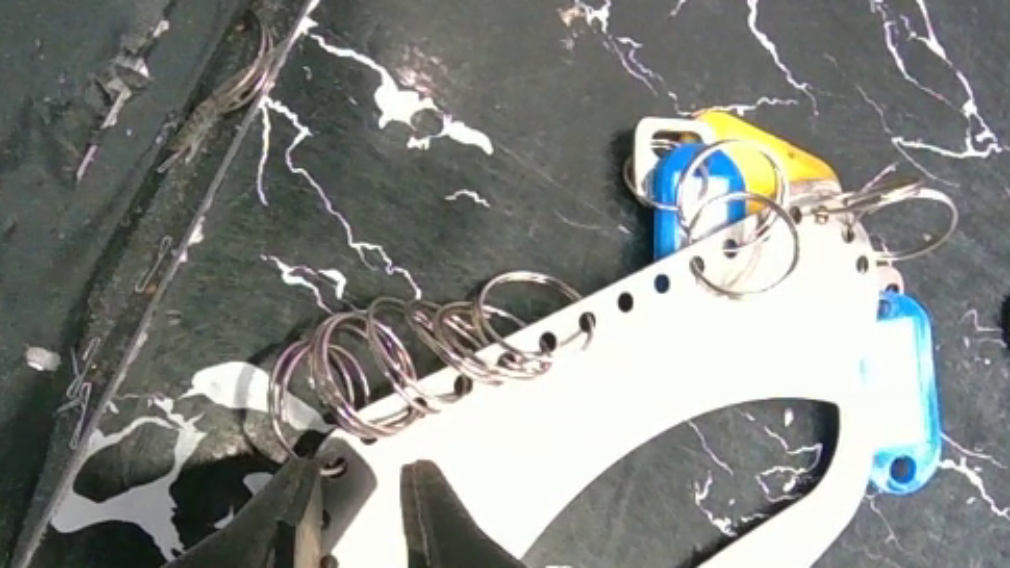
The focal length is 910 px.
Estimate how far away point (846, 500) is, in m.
0.212
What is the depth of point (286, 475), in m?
0.135
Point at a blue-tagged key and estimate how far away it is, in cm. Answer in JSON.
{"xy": [898, 354], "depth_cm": 21.5}
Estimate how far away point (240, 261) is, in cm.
16.2
